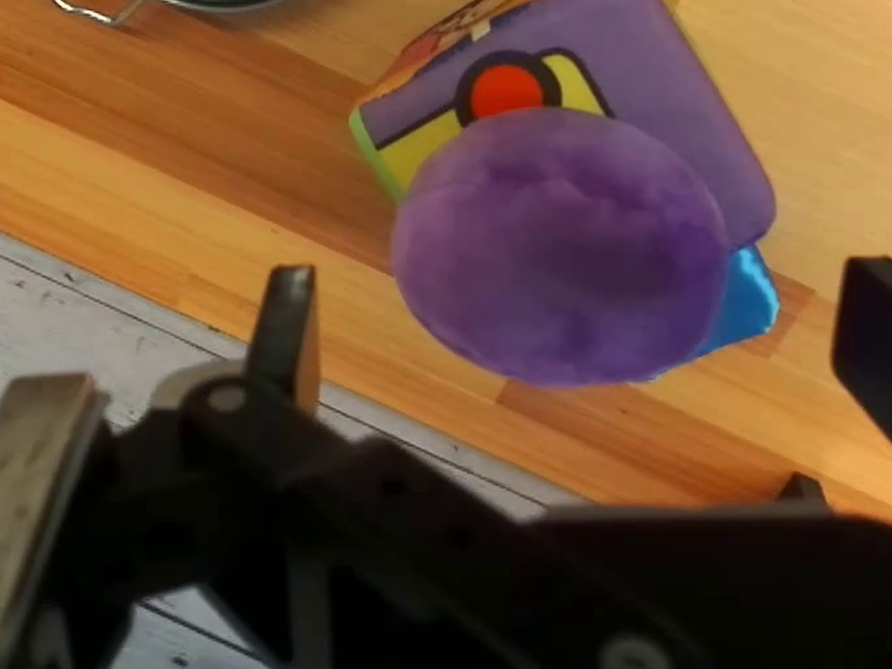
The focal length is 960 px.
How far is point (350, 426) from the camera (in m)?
0.349
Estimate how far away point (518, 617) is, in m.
0.072
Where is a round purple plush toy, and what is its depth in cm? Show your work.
Pixel: (557, 231)
Endpoints: (402, 203), (721, 294)
Apparent size = √((721 - 402)² + (294 - 203)²) = 332 px
True size ≈ 6.4 cm
Depth = focal length × true size / apparent size = 960 × 6.4 / 332 = 18.5 cm
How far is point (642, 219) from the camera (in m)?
0.177
